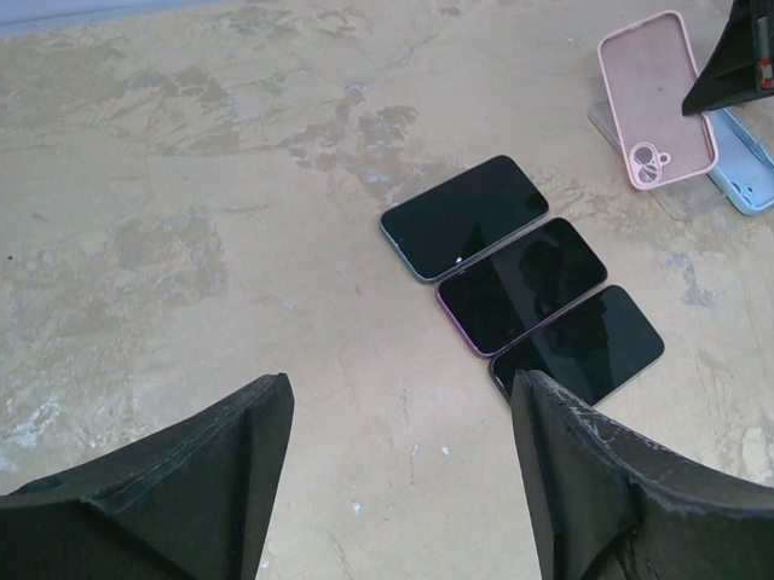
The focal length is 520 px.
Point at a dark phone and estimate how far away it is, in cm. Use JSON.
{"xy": [456, 220], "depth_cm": 43.4}
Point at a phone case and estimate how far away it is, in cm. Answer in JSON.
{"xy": [749, 175], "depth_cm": 53.1}
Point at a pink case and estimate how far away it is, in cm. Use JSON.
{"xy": [648, 69], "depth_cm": 47.2}
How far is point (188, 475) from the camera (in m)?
0.085
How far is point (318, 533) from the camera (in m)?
0.329
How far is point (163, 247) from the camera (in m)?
0.386
